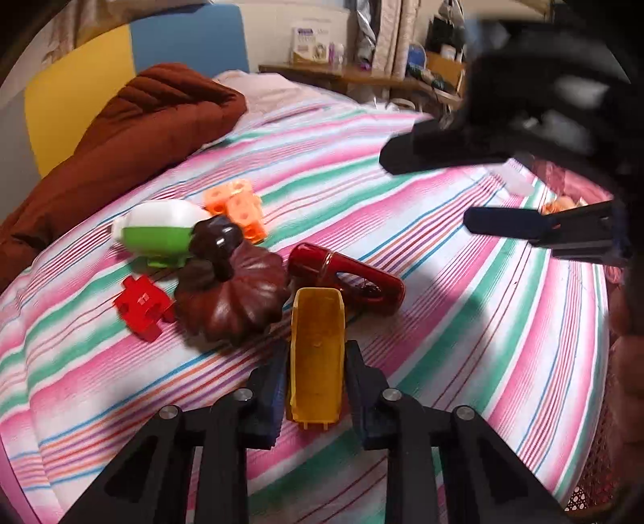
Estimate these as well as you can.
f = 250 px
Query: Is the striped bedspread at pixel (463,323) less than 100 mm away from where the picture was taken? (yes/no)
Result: no
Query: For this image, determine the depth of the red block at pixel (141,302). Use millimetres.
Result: Estimated at 123 mm.
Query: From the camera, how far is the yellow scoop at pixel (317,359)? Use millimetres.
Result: 109 mm from the camera.
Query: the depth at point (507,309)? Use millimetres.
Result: 157 mm from the camera.
